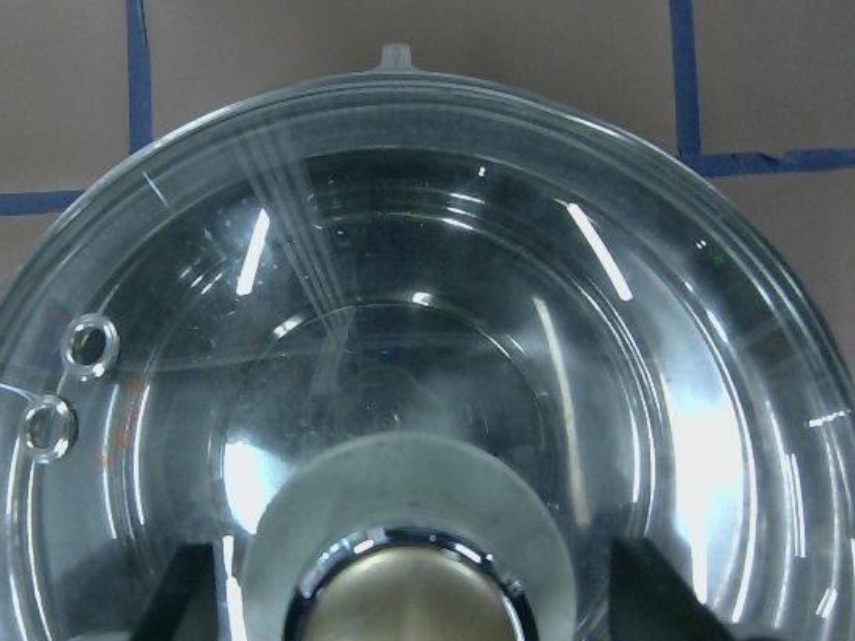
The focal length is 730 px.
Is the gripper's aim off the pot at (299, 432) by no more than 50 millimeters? Yes
